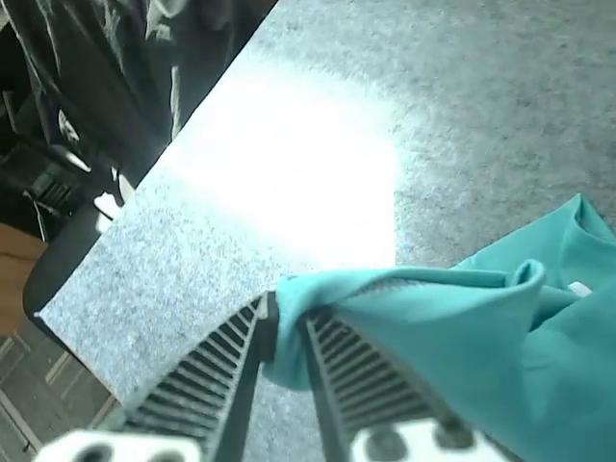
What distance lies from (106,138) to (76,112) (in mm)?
69

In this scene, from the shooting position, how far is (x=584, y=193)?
0.321 m

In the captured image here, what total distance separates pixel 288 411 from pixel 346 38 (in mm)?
369

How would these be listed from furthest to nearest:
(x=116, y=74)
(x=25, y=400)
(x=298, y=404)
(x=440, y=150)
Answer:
(x=25, y=400), (x=116, y=74), (x=440, y=150), (x=298, y=404)

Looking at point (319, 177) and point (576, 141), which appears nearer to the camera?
point (576, 141)

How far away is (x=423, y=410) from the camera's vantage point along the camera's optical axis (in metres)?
0.085

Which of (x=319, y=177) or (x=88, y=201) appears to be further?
(x=88, y=201)

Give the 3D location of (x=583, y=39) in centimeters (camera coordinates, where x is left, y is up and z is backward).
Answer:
(-23.7, 16.4, -37.0)

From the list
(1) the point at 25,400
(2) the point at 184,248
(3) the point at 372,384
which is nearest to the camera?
(3) the point at 372,384

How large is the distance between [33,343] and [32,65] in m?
1.039

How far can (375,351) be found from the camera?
104 mm

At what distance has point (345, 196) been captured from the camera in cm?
38.7

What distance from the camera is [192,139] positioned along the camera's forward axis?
479 millimetres

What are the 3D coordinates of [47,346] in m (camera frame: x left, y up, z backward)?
(0.845, -0.376, -1.424)

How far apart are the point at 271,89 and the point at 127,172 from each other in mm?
475

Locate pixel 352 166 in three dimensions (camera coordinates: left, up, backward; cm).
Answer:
(-4.2, 6.0, -39.7)

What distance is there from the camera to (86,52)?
2.146 ft

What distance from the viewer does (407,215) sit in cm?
36.1

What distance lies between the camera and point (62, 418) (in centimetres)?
130.1

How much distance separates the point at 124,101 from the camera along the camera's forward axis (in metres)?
0.668

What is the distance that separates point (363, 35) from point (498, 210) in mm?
240

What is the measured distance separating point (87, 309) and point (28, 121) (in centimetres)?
119.7

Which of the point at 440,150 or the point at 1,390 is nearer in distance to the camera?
the point at 440,150
